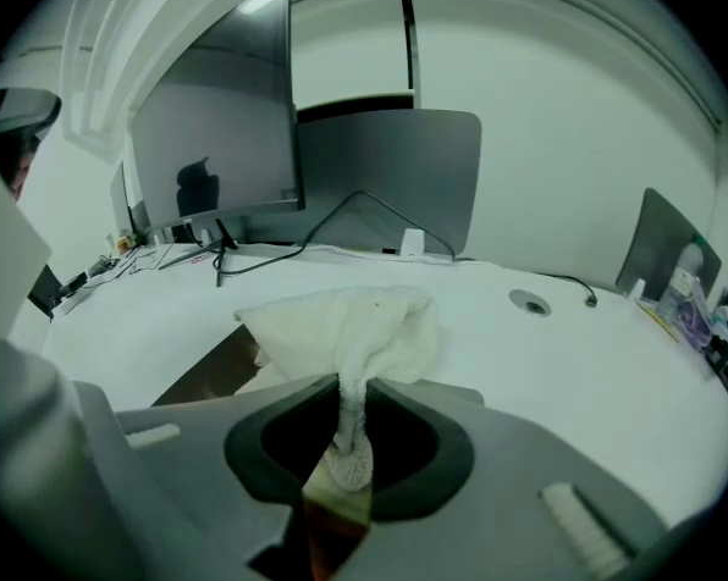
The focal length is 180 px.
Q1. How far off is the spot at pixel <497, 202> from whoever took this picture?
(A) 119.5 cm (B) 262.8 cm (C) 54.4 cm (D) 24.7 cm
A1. (D) 24.7 cm

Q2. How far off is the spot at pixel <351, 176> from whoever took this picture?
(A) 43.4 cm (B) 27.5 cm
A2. (B) 27.5 cm

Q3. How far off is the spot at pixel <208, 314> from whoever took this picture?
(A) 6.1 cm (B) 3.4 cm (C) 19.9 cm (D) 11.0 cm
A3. (C) 19.9 cm

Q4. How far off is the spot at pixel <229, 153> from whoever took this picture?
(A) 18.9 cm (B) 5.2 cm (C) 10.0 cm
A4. (A) 18.9 cm

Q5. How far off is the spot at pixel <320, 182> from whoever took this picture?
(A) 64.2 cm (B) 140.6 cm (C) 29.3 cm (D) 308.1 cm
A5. (C) 29.3 cm

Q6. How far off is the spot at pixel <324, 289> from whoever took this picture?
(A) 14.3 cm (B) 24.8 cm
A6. (B) 24.8 cm

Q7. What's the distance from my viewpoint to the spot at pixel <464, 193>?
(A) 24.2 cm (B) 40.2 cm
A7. (A) 24.2 cm

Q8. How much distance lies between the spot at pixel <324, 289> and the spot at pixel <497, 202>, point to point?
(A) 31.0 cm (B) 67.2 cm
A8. (A) 31.0 cm

